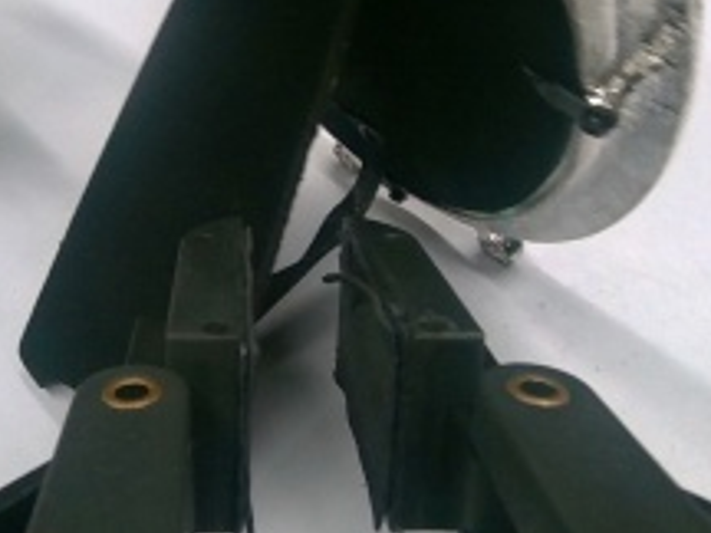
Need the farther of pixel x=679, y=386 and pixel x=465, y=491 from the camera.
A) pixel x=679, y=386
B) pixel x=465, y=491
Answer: A)
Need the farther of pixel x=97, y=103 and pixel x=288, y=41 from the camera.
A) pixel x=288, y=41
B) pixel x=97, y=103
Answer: B)
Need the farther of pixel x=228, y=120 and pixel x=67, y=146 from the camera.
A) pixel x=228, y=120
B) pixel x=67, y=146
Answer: B)
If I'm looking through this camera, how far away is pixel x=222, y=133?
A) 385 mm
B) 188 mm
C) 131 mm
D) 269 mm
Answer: C)
